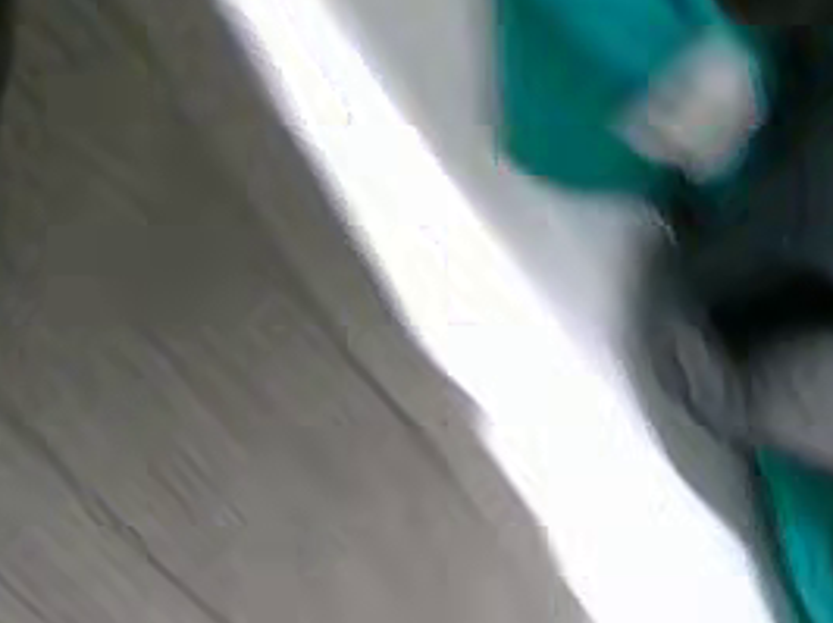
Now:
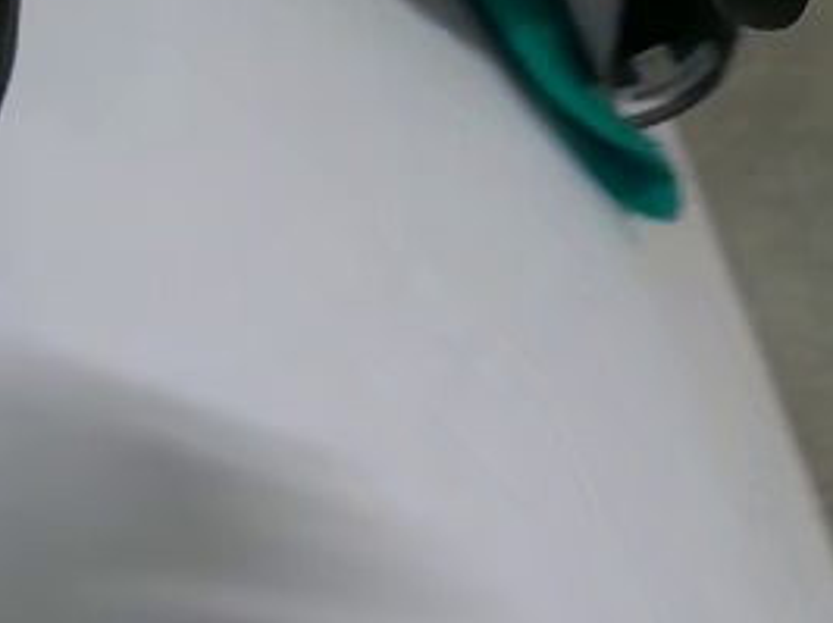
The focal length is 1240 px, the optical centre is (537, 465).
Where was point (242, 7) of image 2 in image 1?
[477, 512]
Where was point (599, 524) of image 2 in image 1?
out of view
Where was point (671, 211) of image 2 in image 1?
out of view
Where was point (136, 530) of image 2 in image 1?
out of view
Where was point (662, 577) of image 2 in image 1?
out of view
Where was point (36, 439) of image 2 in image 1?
out of view
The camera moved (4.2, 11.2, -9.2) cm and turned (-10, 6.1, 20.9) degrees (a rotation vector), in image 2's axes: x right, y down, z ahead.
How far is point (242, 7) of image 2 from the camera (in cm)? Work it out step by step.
Same point in image 1: (477, 512)
Lens distortion: small
Without the rotation = (477, 512) rotated by (10, -6.1, -20.9) degrees = (327, 341)
Disparity in y = 341 - 7 = 334 px
Pixels from centre = 341 - 465 = -124 px
Depth = (focal length * move down - pixels from centre * move ahead) / disparity = (1240 * 11.2 - (-124) * (-9.2)) / 334 = (13888 - 1140.8) / 334 = 12747.2 / 334 = 38.2 cm
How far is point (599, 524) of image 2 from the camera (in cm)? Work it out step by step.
Same point in image 1: out of view, so can't triangulate
Depth by eye ≈ 43.0 cm
